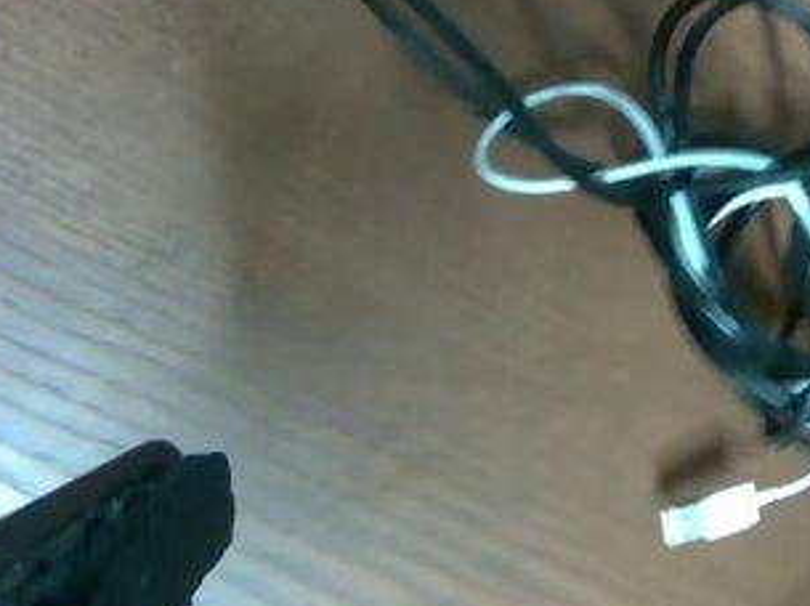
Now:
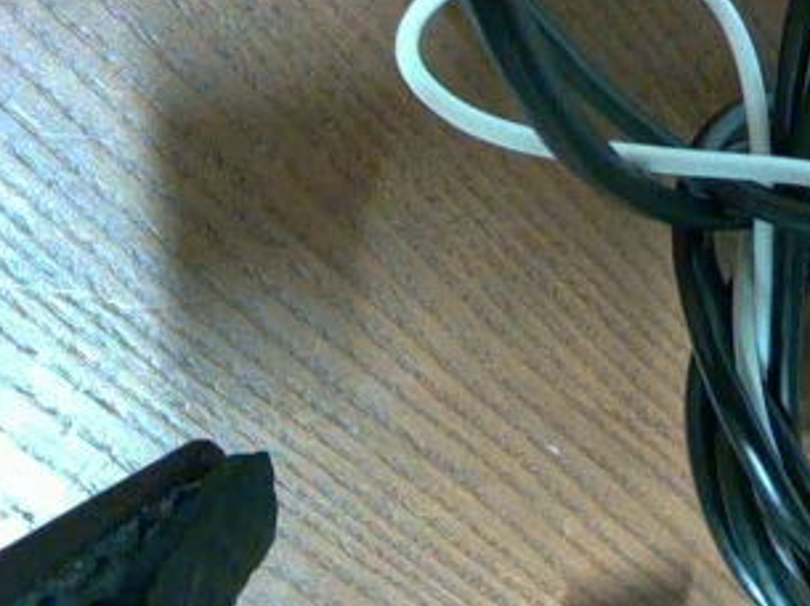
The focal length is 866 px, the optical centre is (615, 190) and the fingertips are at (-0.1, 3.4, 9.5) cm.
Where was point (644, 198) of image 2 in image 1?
[614, 195]
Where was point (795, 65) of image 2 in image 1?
[657, 114]
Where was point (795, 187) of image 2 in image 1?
[682, 169]
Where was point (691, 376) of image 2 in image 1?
[667, 289]
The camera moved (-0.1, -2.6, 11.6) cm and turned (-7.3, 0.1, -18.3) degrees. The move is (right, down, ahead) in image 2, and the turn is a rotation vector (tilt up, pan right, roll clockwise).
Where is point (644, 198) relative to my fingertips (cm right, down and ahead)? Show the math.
In image 1: (614, 195)
Lens distortion: small
With the camera's turn undone = (614, 195) rotated by (7.3, -0.1, 18.3) degrees = (629, 85)
Disparity in y = 85 - 198 = -113 px
Pixels from centre = 85 - 190 = -105 px
Depth = (focal length * move down - pixels from centre * move ahead) / disparity = (866 * (-2.6) - (-105) * 11.6) / (-113) = (-2251.6 - (-1218)) / (-113) = -1033.6 / (-113) = 9.1 cm
Right of the camera = (x - centre x) * depth / focal length = (644 - 615) * 9.1 / 866 = 0.3 cm
Down from the camera = (y - centre y) * depth / focal length = (198 - 190) * 9.1 / 866 = 0.1 cm
From the fingertips = (right, down, depth) - fingertips = (0.3, 0.1, 9.1) - (-0.1, 3.4, 9.5) = (0.4, -3.3, -0.4) cm
Between the fingers? no
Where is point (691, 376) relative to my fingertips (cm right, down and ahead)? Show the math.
In image 1: (667, 289)
Lens distortion: small
With the camera's turn undone = (667, 289) rotated by (7.3, -0.1, 18.3) degrees = (649, 191)
Disparity in y = 191 - 376 = -185 px
Pixels from centre = 191 - 190 = 1 px
Depth = (focal length * move down - pixels from centre * move ahead) / disparity = (866 * (-2.6) - 1 * 11.6) / (-185) = (-2251.6 - 11.6) / (-185) = -2263.2 / (-185) = 12.2 cm
Right of the camera = (x - centre x) * depth / focal length = (691 - 615) * 12.2 / 866 = 1.1 cm
Down from the camera = (y - centre y) * depth / focal length = (376 - 190) * 12.2 / 866 = 2.6 cm
From the fingertips = (right, down, depth) - fingertips = (1.1, 2.6, 12.2) - (-0.1, 3.4, 9.5) = (1.2, -0.8, 2.7) cm
Between the fingers? no
